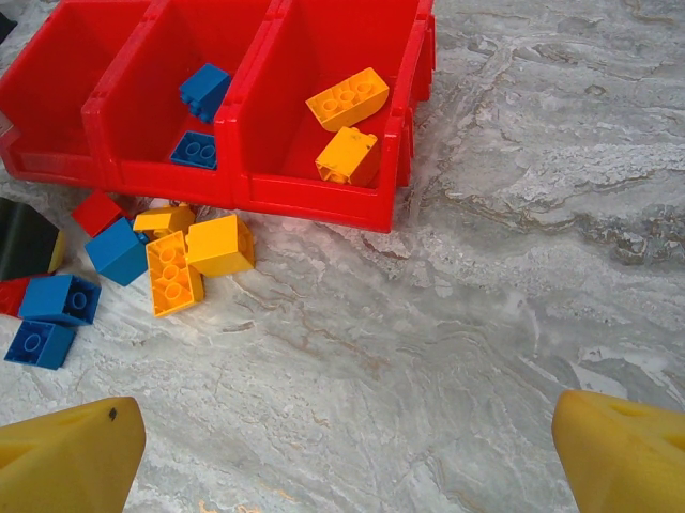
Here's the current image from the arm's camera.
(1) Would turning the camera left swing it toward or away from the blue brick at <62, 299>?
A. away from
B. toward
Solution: B. toward
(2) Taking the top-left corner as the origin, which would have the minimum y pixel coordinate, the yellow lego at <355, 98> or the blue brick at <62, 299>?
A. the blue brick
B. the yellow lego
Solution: B. the yellow lego
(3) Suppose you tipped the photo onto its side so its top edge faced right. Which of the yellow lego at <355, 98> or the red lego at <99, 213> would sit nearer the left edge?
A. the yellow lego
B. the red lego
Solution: B. the red lego
